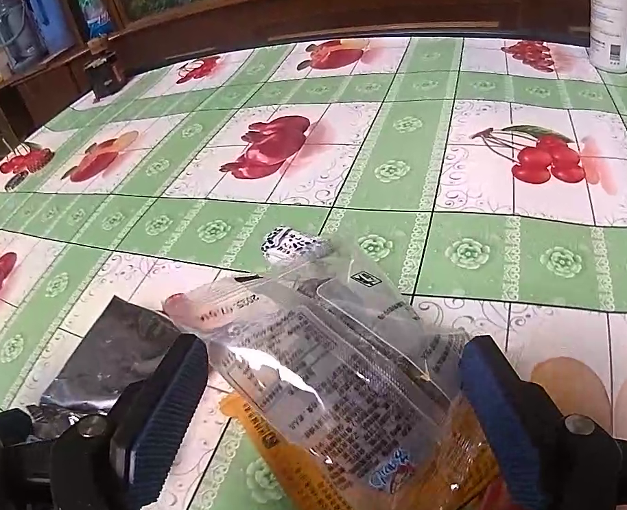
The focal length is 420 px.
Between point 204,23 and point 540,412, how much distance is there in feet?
4.501

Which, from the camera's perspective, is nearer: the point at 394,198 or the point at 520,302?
the point at 520,302

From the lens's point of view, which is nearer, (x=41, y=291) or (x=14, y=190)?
(x=41, y=291)

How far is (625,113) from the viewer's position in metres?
0.256

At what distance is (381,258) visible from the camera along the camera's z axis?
21.6cm

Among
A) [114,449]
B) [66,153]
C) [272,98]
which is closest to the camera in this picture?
[114,449]

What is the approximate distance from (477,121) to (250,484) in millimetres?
273

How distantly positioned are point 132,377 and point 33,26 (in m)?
1.848

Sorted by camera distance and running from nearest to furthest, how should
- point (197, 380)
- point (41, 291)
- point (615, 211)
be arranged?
point (197, 380), point (615, 211), point (41, 291)

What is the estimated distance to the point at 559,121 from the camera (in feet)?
0.875

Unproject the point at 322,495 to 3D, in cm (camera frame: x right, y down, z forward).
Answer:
(0.2, 7.9, 12.3)

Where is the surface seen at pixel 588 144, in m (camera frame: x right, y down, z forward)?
(0.190, -0.074, 0.241)

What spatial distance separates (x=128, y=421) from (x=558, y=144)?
0.946ft

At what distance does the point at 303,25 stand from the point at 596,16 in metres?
0.952

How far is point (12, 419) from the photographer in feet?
0.536

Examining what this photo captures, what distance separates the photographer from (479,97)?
1.007ft

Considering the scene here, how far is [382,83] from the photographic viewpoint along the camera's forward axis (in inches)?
14.25

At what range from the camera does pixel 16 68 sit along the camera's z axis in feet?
4.426

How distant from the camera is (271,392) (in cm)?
11.7

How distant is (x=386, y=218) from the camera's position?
235 millimetres

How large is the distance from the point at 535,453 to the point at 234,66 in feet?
1.702

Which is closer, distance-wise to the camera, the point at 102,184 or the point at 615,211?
the point at 615,211

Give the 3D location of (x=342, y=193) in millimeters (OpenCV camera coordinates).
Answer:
(18, -38, 260)
